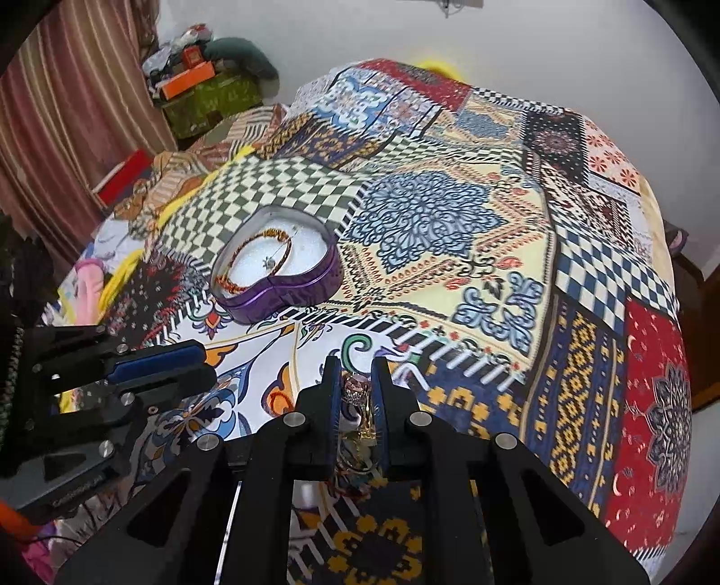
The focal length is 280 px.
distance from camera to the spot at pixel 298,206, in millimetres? 259 millimetres
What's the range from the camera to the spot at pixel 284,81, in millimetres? 1213 millimetres
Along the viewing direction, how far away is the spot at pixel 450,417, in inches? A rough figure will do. 5 inches
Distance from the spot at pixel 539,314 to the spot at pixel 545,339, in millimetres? 15 millimetres
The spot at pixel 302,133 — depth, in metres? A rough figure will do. 0.38 metres
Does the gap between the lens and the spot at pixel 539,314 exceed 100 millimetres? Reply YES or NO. YES
